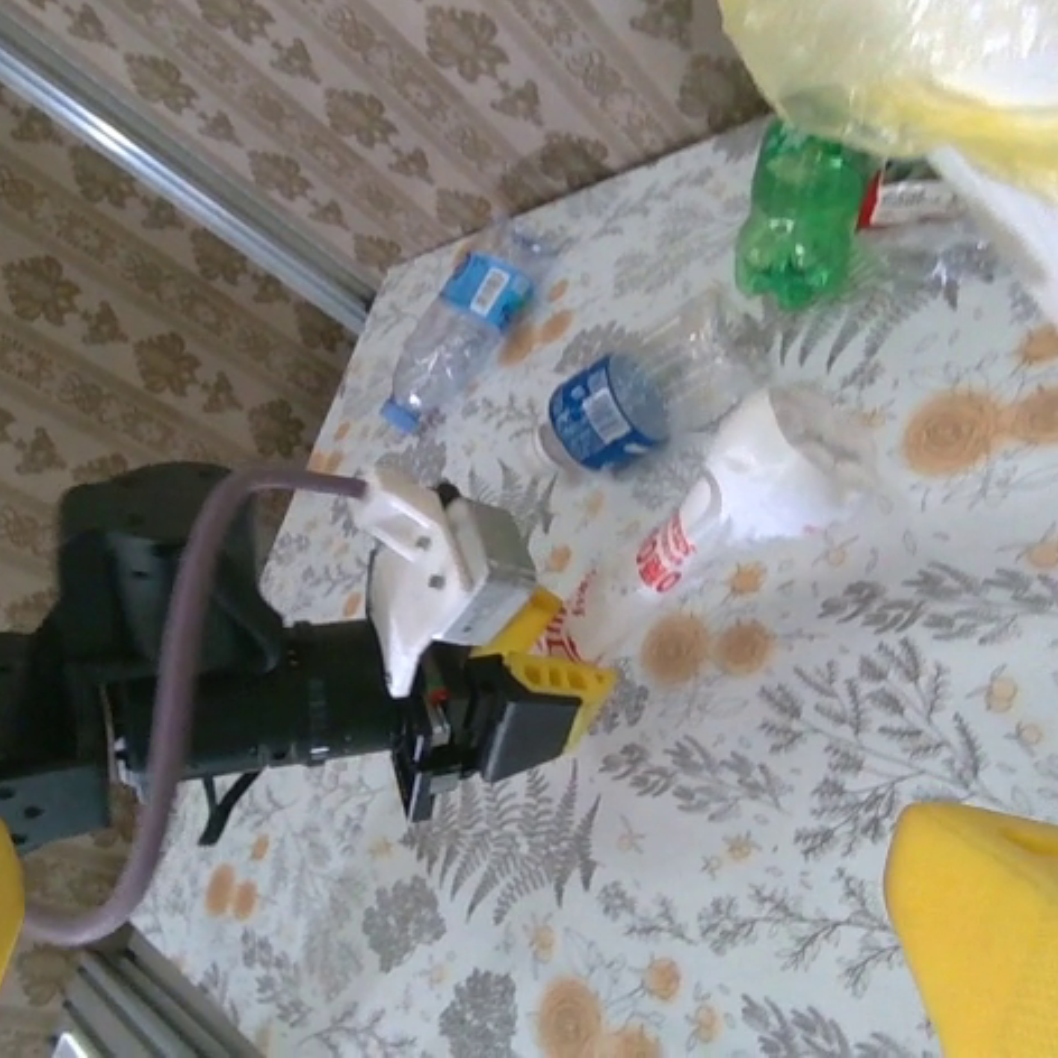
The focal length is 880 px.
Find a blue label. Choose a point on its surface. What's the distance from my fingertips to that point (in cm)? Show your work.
Where the fingertips would meet: pixel (454, 852), depth ~ 9.3 cm
Blue label: pixel (489, 290), depth ~ 70.2 cm
Ahead = object depth - fingertip depth = 70.2 - 9.3 = 60.9 cm
Right of the fingertips ~ 3.6 cm
Down from the fingertips ~ -21.9 cm
Total distance = sqrt(ahead**2 + right**2 + down**2) = sqrt(60.9**2 + 3.6**2 + (-21.9)**2) = 64.8 cm
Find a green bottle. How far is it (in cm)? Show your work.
Location: (808, 184)
Edge pixels: (751, 206), (852, 235)
Span in pixels = sqrt((852 - 751)**2 + (235 - 206)**2) = 105 px
True span ~ 5.9 cm
Distance = focal length * true span / span in pixels = 880 * 5.9 / 105 = 49.4 cm
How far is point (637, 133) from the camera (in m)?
0.69
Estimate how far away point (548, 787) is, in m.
0.50
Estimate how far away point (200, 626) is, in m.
0.30
